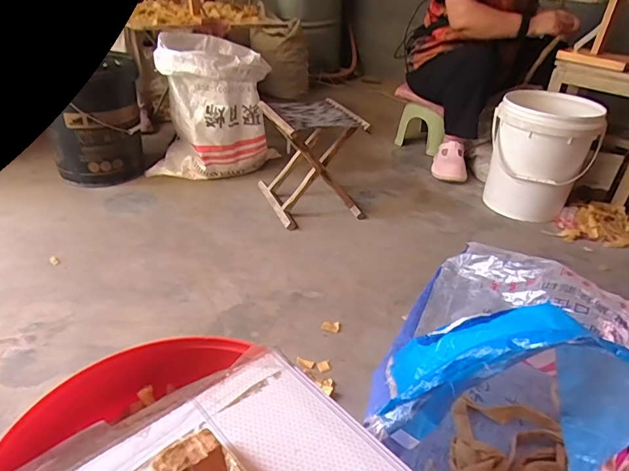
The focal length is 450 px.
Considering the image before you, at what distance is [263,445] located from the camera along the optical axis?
36.4 cm

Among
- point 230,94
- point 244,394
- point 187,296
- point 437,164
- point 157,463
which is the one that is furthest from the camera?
point 437,164

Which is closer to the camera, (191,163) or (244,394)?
(244,394)

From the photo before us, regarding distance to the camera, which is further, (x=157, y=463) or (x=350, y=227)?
(x=350, y=227)

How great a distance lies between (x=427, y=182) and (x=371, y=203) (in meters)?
0.29

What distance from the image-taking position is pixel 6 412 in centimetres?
77.1

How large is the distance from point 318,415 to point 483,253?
0.81m

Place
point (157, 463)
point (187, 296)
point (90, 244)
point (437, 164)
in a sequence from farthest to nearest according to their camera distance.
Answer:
point (437, 164), point (90, 244), point (187, 296), point (157, 463)

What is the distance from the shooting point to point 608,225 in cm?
136.6

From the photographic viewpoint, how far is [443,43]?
60.95 inches

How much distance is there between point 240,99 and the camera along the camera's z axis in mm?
1473

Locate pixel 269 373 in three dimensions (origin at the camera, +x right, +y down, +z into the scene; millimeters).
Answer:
(-43, 131, 426)

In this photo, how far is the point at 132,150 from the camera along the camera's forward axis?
4.947ft

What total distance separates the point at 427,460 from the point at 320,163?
824 millimetres

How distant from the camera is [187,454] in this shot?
25.9 cm

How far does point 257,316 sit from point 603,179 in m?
1.24

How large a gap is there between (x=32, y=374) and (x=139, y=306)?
0.25m

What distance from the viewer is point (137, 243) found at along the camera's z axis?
1.23m

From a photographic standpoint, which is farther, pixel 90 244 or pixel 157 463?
pixel 90 244

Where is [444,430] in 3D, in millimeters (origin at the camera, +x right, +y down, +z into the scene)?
(225, 337, 773)

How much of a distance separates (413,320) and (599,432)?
1.594 feet

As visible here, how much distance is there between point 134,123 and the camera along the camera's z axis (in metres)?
1.47

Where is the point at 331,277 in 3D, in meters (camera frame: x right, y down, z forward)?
(0.043, 0.106, 1.140)
